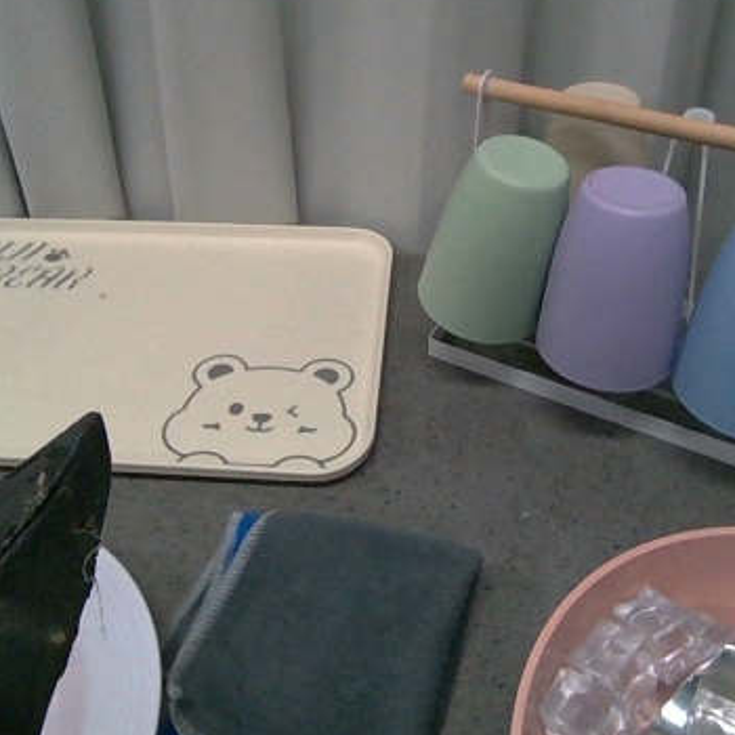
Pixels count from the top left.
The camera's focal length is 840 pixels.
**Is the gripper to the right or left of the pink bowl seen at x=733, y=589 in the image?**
left

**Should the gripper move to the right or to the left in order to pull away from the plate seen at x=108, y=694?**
right

